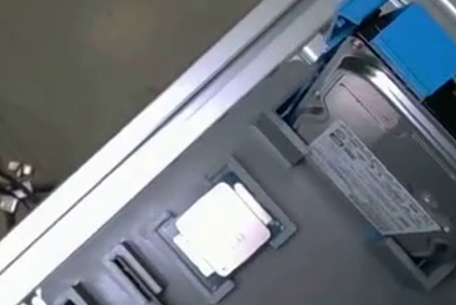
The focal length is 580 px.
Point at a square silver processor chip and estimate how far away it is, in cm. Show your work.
Pixel: (222, 229)
Edges: (189, 260), (256, 200)
Apparent span = sqrt((256 - 189)**2 + (260 - 200)**2) = 90 px
Actual span ~ 5.0 cm
Depth = focal length * actual span / apparent span = 580 * 5.0 / 90 = 32.2 cm
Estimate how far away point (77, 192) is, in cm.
34.9
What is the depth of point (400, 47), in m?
0.18
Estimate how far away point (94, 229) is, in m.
0.35
